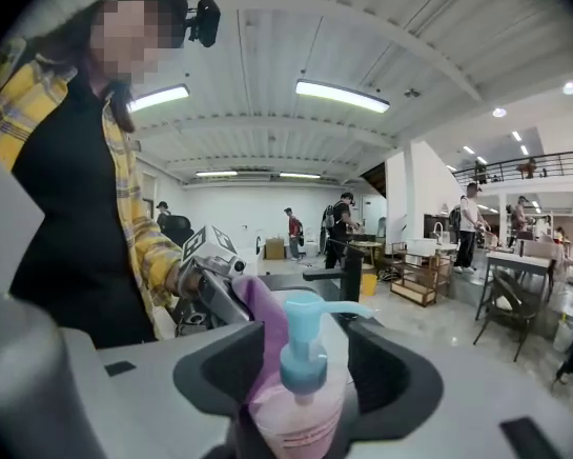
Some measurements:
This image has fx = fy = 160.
**From the camera's viewpoint, is the spot at column 413, row 140 closer in than the cloth at column 263, row 310? Reply YES or NO.**
NO.

**is the spot at column 349, row 175 closer than 200 cm to the camera
Reply YES or NO.**
NO.

**How much distance separates the camera from the spot at column 174, row 272?**
24 cm.

